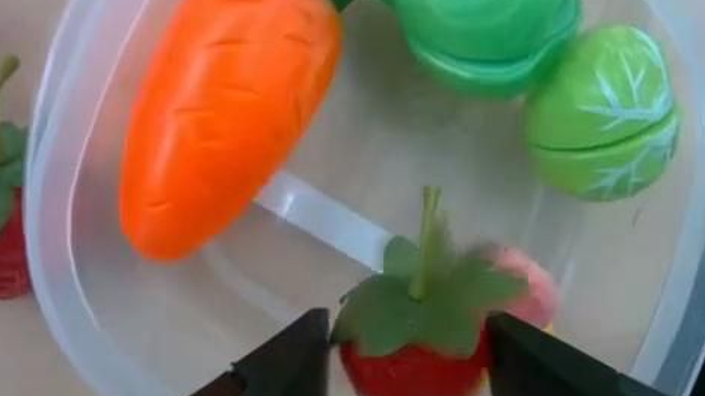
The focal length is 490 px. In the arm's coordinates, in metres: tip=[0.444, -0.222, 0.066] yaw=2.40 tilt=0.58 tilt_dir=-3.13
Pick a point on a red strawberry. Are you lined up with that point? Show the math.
Red strawberry: at (414, 375)
Spot straight below the gripper: (408, 329)
Offset right in the picture ~ -0.007 m
Offset up in the picture ~ -0.006 m
Picture right, in the arm's axes = (cos(yaw), sin(yaw)) = (cos(2.40), sin(2.40)) = (-0.737, 0.675)
Picture up, in the arm's axes = (-sin(yaw), cos(yaw)) = (-0.675, -0.737)
Move = offset right * picture right + offset up * picture up = -0.007 * (-0.737, 0.675) + (-0.006) * (-0.675, -0.737) = (0.009, 0.000) m
Target = tip + move = (0.444, -0.222) + (0.009, 0.000) = (0.453, -0.222) m
Length of the move = sqrt(0.009**2 + 0.000**2) = 0.009 m
Lined up (within 0.02 m)? 0.009 < 0.02, so yes
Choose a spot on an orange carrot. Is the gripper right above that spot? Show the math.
Orange carrot: at (227, 105)
Spot straight below the gripper: (408, 329)
Offset right in the picture ~ -0.039 m
Offset up in the picture ~ 0.047 m
Picture right, in the arm's axes = (cos(yaw), sin(yaw)) = (cos(2.40), sin(2.40)) = (-0.737, 0.675)
Picture up, in the arm's axes = (-sin(yaw), cos(yaw)) = (-0.675, -0.737)
Move = offset right * picture right + offset up * picture up = -0.039 * (-0.737, 0.675) + 0.047 * (-0.675, -0.737) = (-0.003, -0.061) m
Target = tip + move = (0.444, -0.222) + (-0.003, -0.061) = (0.441, -0.283) m
Length of the move = sqrt((-0.003)**2 + (-0.061)**2) = 0.061 m
Lined up (within 0.02 m)? 0.061 >= 0.02, so no
